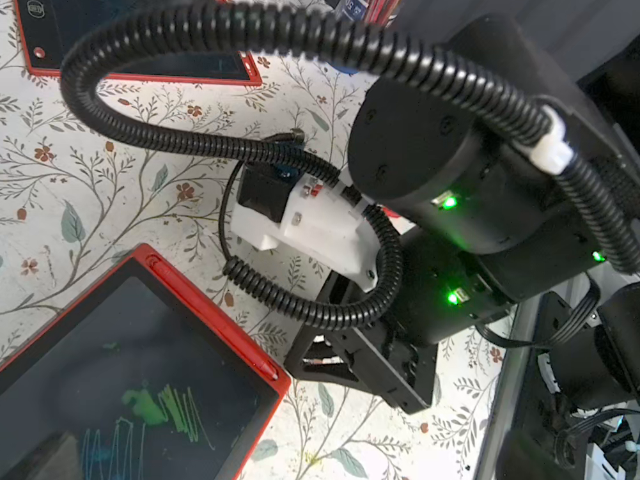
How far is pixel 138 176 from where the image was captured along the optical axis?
1.083 feet

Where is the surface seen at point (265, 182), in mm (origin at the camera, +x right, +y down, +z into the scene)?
(-30, -30, 229)

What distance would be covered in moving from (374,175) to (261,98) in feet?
1.083

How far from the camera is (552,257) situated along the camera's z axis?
0.588 ft

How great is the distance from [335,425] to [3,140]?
1.005 feet

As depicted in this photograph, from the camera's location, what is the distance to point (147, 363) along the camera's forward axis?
0.270m

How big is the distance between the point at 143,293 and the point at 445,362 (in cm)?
26.8

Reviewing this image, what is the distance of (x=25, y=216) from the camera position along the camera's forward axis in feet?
0.897

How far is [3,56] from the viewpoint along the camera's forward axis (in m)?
0.316

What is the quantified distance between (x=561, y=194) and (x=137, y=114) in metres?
0.329

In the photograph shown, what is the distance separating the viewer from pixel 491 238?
0.153 metres

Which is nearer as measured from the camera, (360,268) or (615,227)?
(615,227)

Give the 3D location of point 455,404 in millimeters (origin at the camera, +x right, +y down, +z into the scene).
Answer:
(113, 129, 388)

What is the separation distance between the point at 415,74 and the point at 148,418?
0.241m

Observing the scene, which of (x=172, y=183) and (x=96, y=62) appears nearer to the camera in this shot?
(x=96, y=62)

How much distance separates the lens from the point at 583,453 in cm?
42.9

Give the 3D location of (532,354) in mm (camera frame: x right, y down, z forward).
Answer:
(208, 104, 457)

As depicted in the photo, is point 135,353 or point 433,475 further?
point 433,475

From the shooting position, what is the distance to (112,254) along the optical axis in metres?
0.293

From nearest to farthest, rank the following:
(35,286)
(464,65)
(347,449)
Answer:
1. (464,65)
2. (35,286)
3. (347,449)

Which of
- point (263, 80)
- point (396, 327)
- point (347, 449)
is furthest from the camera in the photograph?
point (263, 80)

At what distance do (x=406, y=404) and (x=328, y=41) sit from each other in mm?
176

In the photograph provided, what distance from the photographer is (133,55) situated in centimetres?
10.3
